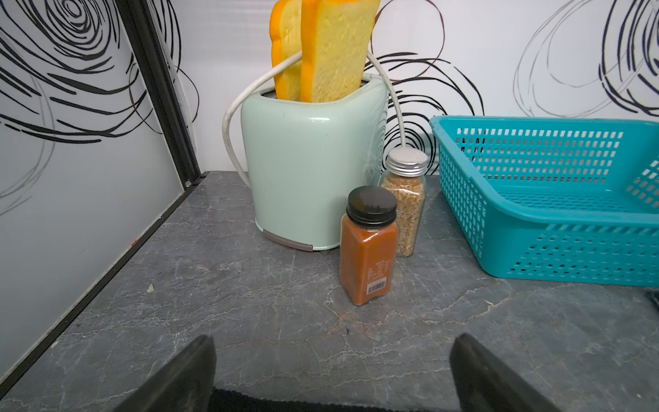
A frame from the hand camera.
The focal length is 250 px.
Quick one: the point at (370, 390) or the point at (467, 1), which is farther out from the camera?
the point at (467, 1)

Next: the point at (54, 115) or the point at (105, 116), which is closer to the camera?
the point at (54, 115)

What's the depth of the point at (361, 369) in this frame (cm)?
approximately 20.2 centimeters

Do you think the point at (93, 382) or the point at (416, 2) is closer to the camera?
the point at (93, 382)

